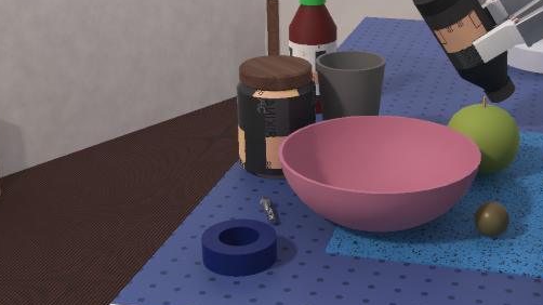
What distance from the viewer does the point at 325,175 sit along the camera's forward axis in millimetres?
799

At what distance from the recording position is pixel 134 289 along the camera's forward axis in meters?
0.664

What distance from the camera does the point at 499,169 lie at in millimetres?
811

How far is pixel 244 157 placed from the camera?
2.764 feet

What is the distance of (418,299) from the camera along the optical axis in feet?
2.096

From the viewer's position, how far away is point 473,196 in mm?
789

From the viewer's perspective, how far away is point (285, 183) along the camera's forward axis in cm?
83.0

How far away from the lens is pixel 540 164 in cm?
84.9

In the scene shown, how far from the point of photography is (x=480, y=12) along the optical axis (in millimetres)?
864
